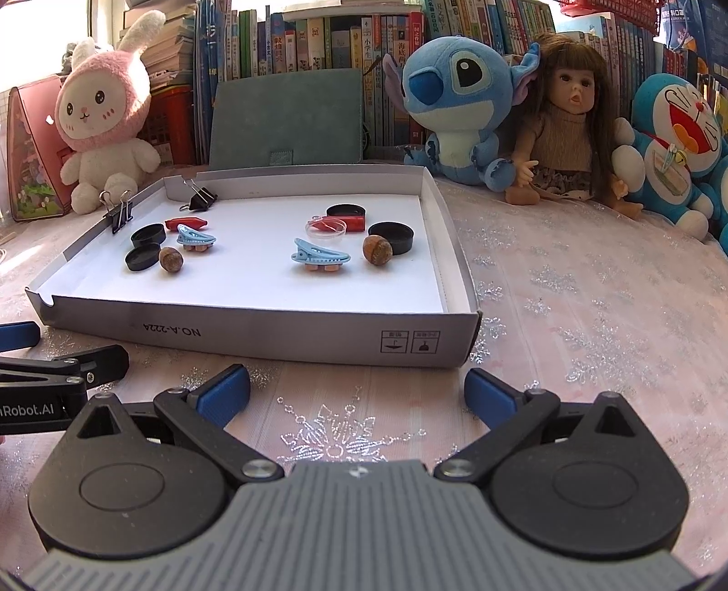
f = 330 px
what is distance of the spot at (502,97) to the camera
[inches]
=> 11.8 inches
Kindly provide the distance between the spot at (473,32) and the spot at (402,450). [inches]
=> 22.1 inches
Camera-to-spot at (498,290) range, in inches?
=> 8.5 inches
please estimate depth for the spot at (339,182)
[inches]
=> 13.1 inches
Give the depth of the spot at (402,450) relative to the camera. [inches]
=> 5.0 inches
